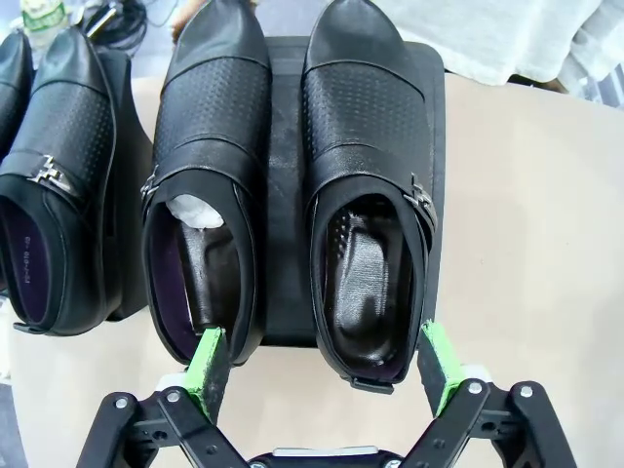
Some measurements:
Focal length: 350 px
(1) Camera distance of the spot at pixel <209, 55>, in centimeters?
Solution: Its depth is about 21.8 cm.
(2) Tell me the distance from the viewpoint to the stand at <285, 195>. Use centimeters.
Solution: About 26.9 cm.
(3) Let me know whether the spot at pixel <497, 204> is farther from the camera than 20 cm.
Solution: yes
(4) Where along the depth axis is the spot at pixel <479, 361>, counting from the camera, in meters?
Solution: It's about 0.327 m away.
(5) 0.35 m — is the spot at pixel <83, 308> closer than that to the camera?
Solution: yes
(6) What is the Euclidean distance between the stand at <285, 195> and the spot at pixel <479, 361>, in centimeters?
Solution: Roughly 26.2 cm.
